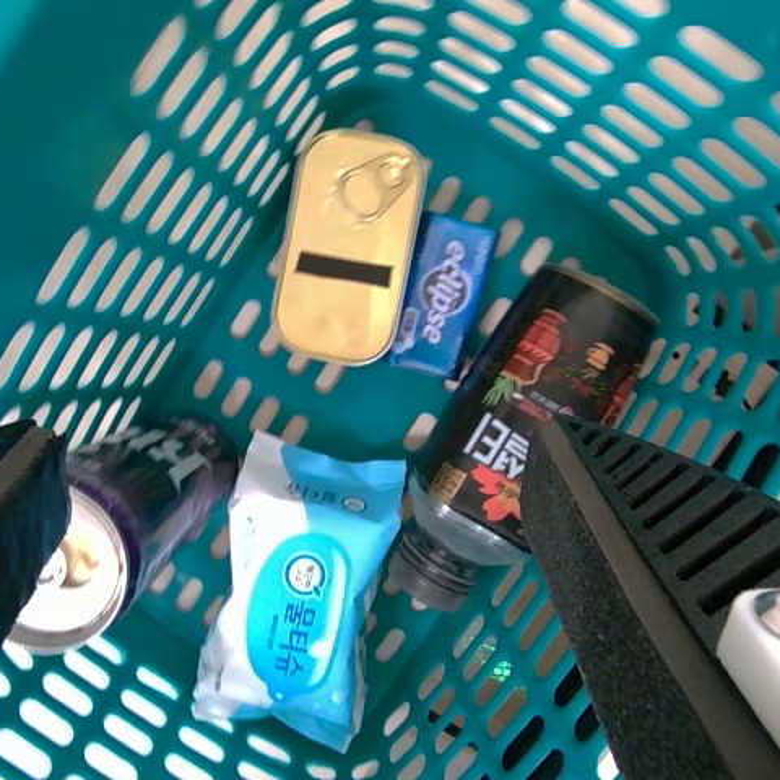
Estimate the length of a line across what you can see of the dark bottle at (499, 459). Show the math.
Physical span ≈ 16.4 cm
Opposite edges: (411, 599), (610, 284)
Span in the image = √((610 − 411)² + (599 − 284)²) = 373 px
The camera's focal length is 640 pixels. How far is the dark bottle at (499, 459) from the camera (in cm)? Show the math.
Depth = focal length × physical span ÷ span in the image = 640 × 16.4 ÷ 373 = 28.1 cm
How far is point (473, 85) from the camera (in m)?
0.272
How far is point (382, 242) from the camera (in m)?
0.279
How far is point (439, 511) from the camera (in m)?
0.276
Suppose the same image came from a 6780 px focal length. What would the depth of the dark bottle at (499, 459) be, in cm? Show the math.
Depth = focal length × physical span ÷ span in the image = 6780 × 16.4 ÷ 373 = 298.1 cm
